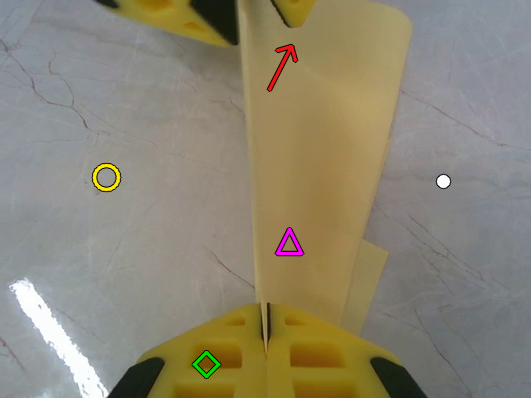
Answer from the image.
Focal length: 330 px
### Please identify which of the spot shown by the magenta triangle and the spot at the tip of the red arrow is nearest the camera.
Going with the spot shown by the magenta triangle.

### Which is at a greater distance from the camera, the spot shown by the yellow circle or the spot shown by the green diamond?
Looks like the spot shown by the yellow circle.

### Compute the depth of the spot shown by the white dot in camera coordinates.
Depth: 12.1cm.

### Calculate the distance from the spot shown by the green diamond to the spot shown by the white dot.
It's about 10.4cm.

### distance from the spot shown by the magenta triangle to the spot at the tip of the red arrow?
roughly 8.2cm

